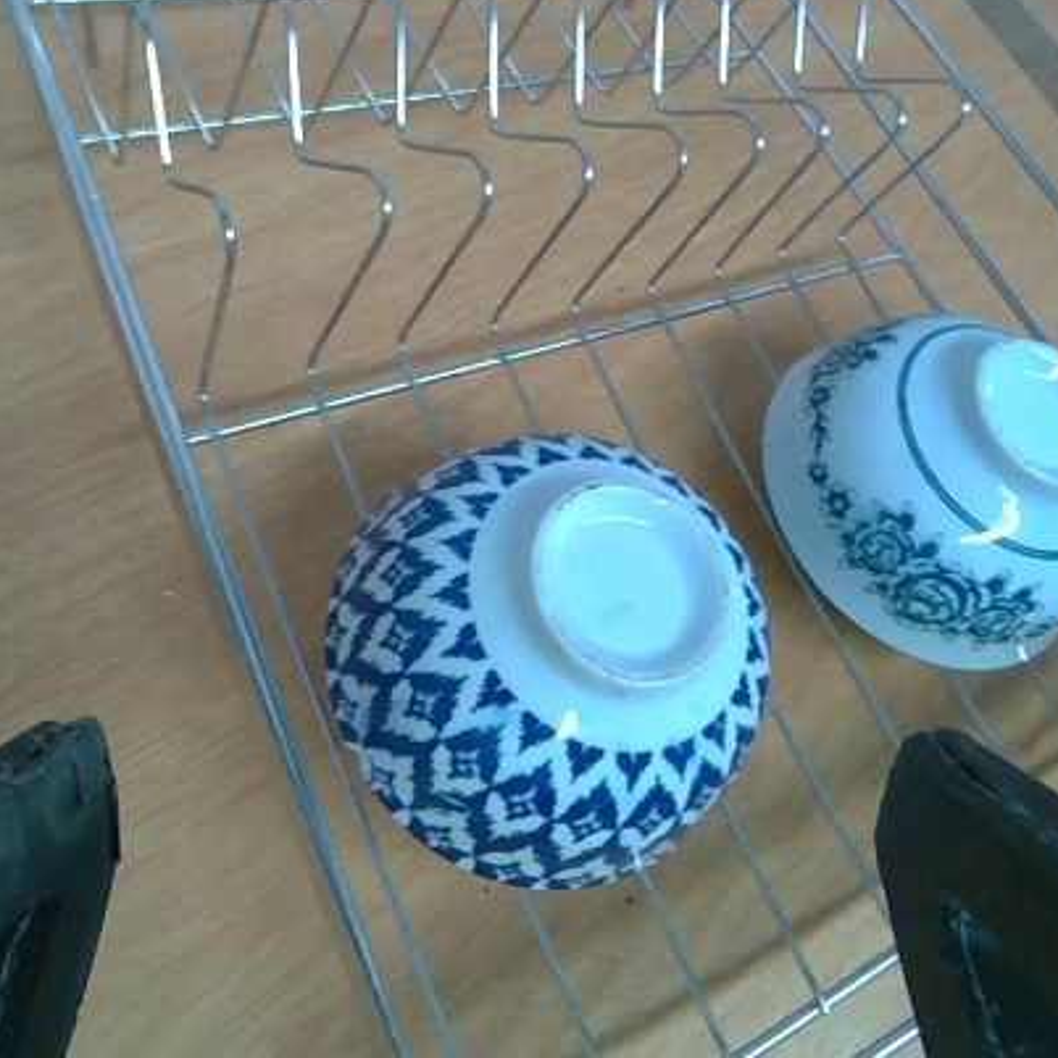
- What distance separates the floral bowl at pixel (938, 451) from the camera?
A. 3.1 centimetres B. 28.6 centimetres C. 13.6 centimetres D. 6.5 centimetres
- B
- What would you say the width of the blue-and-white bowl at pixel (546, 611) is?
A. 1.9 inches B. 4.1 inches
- B
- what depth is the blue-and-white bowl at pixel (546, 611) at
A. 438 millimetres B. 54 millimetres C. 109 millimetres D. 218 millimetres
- D
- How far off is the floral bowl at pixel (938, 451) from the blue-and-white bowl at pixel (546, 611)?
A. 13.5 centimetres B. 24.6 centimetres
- A
